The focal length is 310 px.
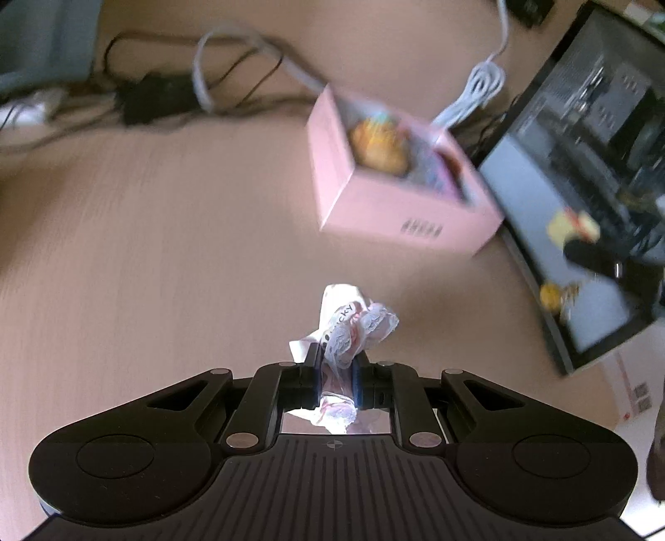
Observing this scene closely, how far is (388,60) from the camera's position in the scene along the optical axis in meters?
0.350

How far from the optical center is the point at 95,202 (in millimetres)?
202

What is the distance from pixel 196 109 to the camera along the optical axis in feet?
0.988

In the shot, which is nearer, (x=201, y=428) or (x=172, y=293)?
(x=201, y=428)

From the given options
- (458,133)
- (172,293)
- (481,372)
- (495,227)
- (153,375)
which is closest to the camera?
(153,375)

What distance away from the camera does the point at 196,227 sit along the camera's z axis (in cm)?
22.9

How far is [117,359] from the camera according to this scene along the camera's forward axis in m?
0.154

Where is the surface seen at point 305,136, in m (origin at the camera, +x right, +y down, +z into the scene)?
(-0.033, -0.181, 0.365)

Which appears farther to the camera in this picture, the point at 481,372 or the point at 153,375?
the point at 481,372

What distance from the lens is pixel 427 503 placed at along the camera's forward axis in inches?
1.67

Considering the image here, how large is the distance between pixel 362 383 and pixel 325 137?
0.896ft

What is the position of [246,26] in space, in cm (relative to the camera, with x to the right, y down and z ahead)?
(-10.2, -30.5, 27.5)

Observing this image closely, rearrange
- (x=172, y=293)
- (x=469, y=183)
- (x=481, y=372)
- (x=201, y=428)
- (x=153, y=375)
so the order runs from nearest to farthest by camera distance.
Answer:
(x=201, y=428) < (x=153, y=375) < (x=172, y=293) < (x=481, y=372) < (x=469, y=183)

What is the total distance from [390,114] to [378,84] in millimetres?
56

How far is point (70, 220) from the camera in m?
0.183

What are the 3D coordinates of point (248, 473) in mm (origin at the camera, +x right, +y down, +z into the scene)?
(-16, 37, 51)

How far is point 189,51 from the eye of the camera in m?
0.278

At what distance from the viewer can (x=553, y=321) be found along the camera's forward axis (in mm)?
331

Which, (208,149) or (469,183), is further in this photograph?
(469,183)

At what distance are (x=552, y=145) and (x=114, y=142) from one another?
20.97 inches

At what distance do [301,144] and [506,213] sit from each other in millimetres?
304

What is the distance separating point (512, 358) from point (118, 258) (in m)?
0.367

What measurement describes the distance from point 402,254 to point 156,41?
388mm
